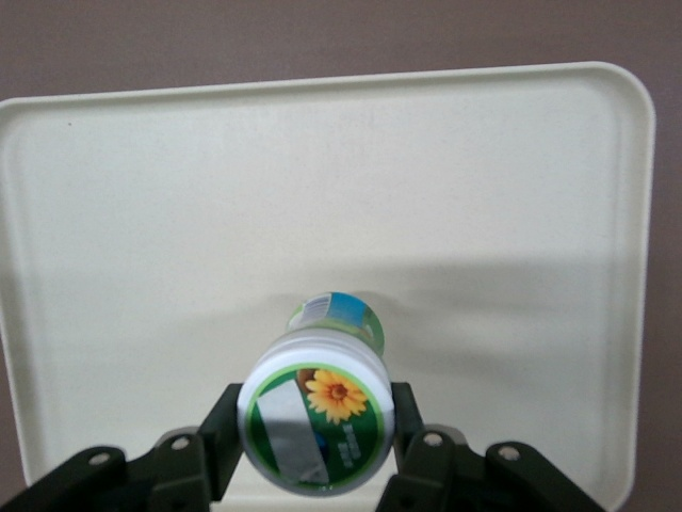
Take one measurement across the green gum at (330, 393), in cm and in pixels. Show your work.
Real size ≈ 5.1 cm
Opposite edges: (237, 408), (390, 385)
Size in pixels = √((390 - 237)² + (408 - 385)²) = 155 px
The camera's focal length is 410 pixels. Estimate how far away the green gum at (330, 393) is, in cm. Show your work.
Depth = focal length × real size / size in pixels = 410 × 5.1 / 155 = 13.5 cm
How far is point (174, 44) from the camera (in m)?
0.235
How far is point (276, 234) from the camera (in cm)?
24.6
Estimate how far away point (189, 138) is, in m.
0.241
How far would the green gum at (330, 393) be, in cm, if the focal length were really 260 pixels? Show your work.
Depth = focal length × real size / size in pixels = 260 × 5.1 / 155 = 8.6 cm
